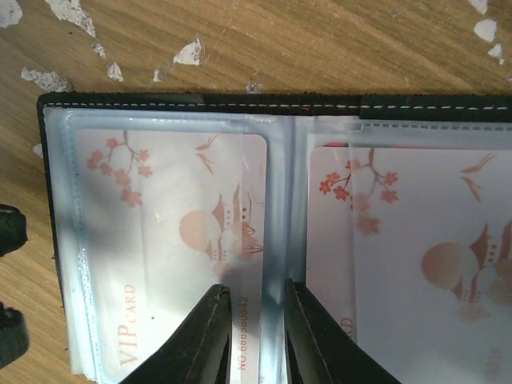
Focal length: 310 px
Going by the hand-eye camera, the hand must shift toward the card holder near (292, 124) up.
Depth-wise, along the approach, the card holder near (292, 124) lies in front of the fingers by 1.1 cm.
